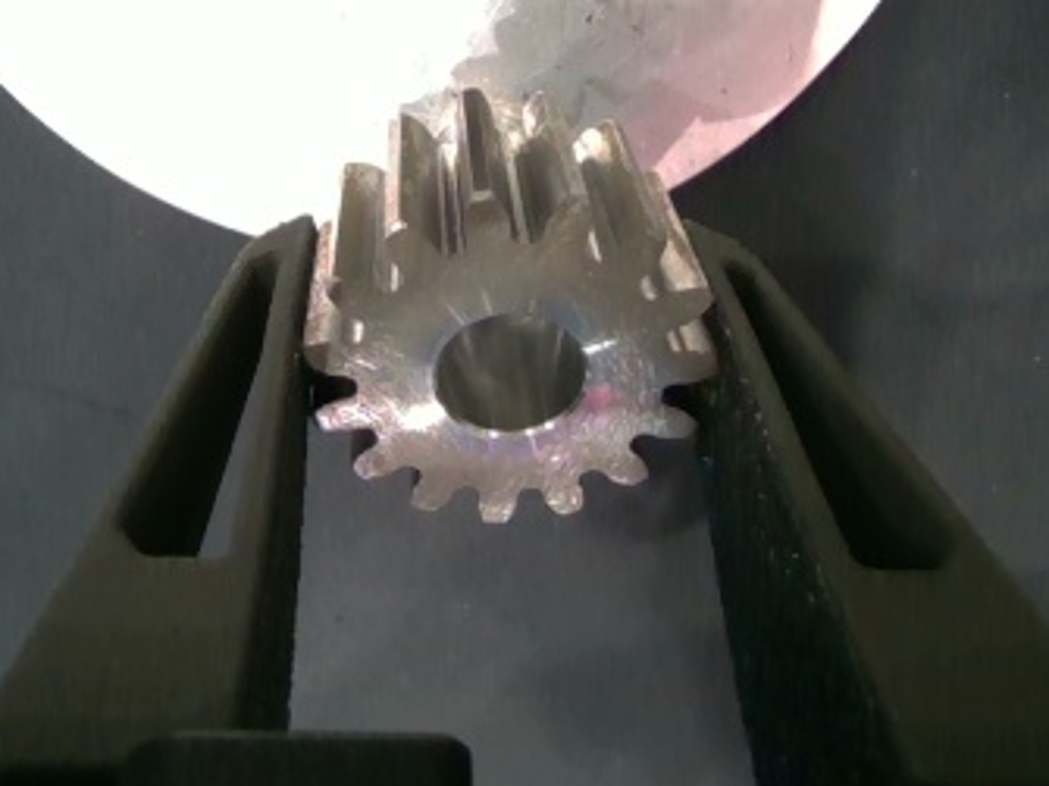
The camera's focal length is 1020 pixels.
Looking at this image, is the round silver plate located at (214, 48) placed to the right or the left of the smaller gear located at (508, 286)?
left
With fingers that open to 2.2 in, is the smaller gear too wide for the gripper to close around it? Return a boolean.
false
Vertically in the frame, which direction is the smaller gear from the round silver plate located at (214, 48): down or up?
down
